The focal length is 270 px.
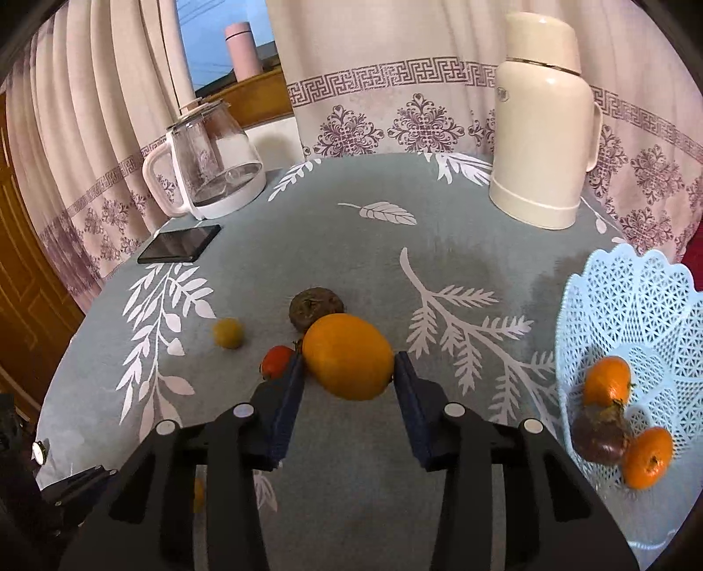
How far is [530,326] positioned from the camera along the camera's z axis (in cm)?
16.7

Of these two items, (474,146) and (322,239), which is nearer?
(322,239)

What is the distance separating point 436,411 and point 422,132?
510 millimetres

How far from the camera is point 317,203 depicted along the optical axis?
0.35m

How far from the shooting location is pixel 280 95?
18.16 inches

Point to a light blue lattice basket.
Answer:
[633, 307]

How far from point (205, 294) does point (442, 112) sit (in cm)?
47.3

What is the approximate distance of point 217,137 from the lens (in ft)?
1.14

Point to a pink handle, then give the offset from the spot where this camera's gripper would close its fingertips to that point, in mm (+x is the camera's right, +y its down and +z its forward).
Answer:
(159, 191), offset (-307, -195, 207)

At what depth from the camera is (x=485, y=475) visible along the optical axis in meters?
0.05

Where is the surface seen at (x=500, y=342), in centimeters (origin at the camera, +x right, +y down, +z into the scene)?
(10.6, 3.7, 16.5)

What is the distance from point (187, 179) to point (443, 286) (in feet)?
1.38

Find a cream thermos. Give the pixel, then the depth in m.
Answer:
(542, 123), 0.175 m

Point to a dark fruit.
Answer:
[599, 434]

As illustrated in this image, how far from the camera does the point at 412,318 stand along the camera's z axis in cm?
19.6

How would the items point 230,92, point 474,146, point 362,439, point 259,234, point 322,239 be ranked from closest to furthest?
point 362,439
point 322,239
point 259,234
point 474,146
point 230,92

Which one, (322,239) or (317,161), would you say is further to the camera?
(317,161)

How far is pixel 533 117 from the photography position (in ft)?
0.58

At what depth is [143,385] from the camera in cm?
19.1

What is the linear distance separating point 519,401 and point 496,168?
0.864ft

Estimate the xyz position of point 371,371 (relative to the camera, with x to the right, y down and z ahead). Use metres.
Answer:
(0.009, 0.034, 0.109)

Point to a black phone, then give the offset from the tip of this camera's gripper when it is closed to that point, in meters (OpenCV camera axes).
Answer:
[180,244], offset (-0.256, -0.105, 0.219)
